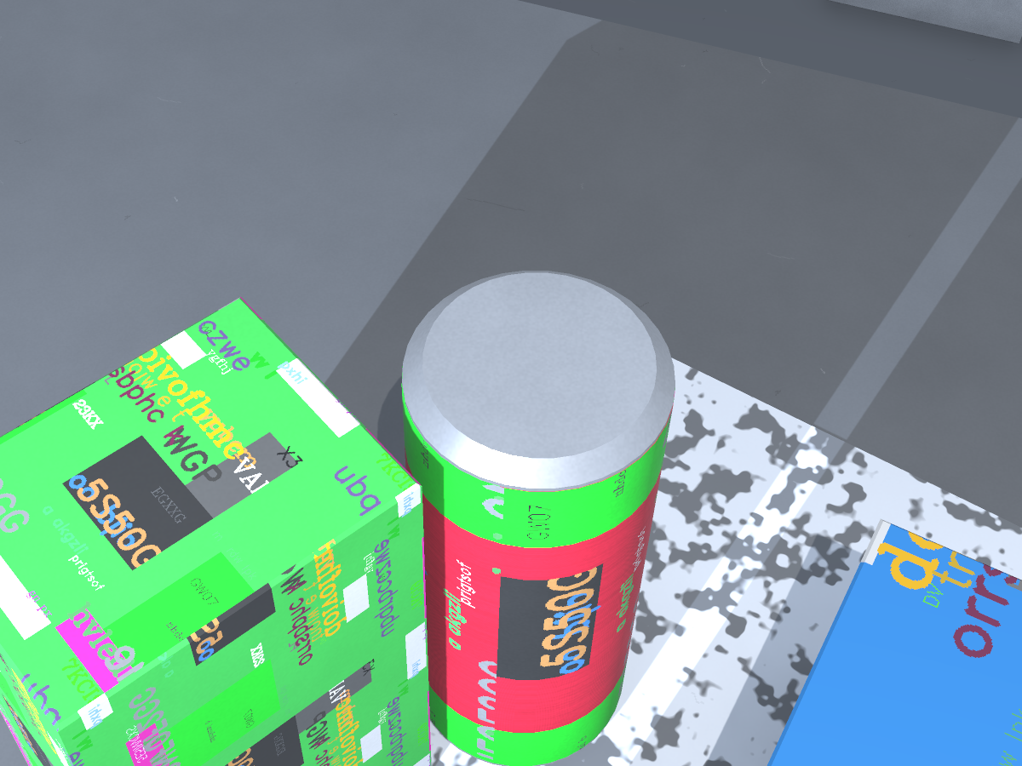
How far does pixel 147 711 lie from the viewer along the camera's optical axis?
0.28m

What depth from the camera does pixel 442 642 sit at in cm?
36.2

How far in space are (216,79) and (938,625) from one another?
1.047 ft

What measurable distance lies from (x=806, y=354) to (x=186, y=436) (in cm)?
23.6

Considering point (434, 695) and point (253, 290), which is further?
point (253, 290)

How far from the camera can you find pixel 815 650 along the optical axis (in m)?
0.42

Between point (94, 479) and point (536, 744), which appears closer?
point (94, 479)

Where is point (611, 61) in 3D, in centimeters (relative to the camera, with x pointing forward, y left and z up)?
(55.9, -3.5, 11.1)

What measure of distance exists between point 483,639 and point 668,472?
0.404 ft

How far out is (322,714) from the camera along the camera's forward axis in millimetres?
334

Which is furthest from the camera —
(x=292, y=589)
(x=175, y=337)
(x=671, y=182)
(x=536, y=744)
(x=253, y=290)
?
(x=671, y=182)

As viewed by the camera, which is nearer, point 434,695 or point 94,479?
point 94,479

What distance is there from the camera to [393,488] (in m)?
0.30

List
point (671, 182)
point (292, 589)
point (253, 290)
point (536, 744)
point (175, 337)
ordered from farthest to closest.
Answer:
1. point (671, 182)
2. point (253, 290)
3. point (536, 744)
4. point (175, 337)
5. point (292, 589)

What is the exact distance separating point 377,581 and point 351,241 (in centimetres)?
21.4

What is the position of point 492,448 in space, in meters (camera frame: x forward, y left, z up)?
(0.298, 0.003, -0.012)

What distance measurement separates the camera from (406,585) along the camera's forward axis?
1.053 ft

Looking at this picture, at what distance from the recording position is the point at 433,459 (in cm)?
30.6

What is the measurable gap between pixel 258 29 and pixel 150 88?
0.149 ft

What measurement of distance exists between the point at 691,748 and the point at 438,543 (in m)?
0.12

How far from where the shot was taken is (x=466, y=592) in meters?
0.34

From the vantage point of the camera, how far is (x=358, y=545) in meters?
0.30

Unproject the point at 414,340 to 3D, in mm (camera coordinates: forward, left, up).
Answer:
(316, 19, 8)
